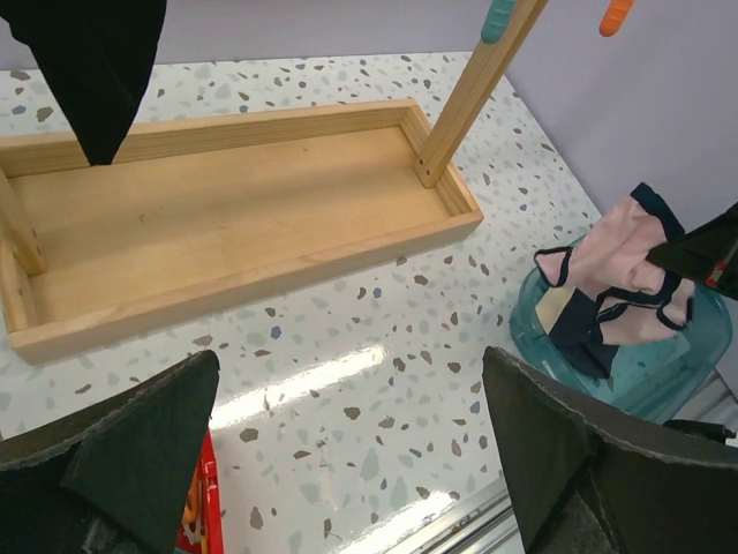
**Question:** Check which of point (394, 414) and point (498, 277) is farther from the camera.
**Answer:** Point (498, 277)

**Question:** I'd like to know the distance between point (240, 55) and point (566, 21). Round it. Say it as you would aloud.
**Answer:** Fifty-eight centimetres

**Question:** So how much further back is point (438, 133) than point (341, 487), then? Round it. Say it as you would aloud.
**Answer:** Sixteen centimetres

